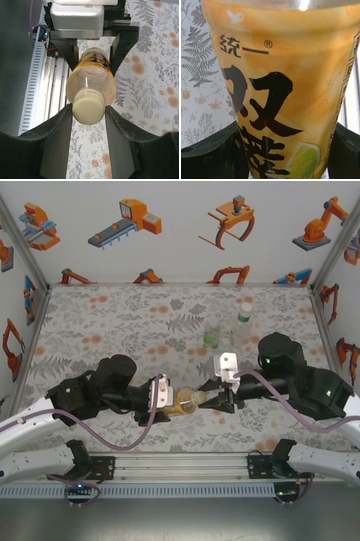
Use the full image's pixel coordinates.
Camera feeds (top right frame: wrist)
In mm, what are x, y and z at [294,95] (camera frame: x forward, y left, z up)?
(64, -9, -2)

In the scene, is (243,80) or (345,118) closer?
(243,80)

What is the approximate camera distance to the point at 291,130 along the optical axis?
0.238 feet

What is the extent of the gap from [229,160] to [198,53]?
1.341 feet

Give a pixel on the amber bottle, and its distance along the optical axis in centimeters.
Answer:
(283, 98), 6.5 centimeters

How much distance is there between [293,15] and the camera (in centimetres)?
5.0

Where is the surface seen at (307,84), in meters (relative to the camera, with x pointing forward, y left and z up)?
(0.062, -0.013, 0.002)

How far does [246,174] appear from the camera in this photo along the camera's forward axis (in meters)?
0.112

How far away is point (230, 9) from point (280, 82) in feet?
0.087

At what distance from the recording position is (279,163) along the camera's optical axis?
0.277 feet

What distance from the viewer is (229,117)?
39.7cm

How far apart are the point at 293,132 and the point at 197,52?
0.430 m

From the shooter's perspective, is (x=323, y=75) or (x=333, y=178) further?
(x=333, y=178)

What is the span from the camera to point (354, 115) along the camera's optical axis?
0.337m

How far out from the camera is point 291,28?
0.168 feet

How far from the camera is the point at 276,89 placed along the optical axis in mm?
63

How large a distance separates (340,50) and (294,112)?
2.8 cm

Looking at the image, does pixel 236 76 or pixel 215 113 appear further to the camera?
pixel 215 113
